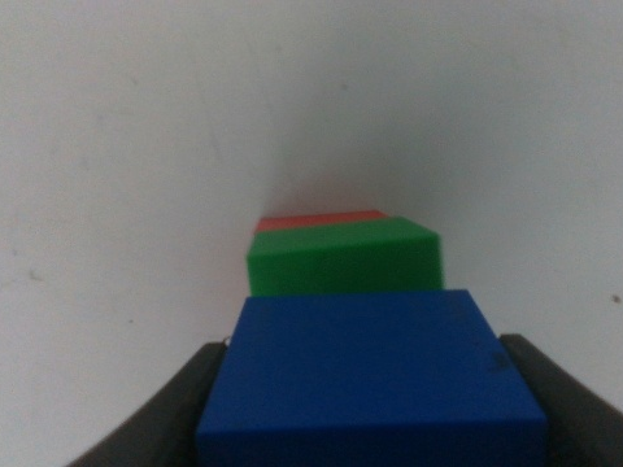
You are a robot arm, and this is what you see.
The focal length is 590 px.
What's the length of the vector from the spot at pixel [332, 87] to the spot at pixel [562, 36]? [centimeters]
9.6
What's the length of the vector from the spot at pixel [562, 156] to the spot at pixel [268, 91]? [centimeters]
12.5
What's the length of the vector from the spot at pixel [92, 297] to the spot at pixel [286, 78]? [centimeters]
11.9
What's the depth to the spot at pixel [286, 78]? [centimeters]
23.8
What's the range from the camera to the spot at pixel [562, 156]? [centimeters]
24.0
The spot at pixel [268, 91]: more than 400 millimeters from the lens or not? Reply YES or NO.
NO
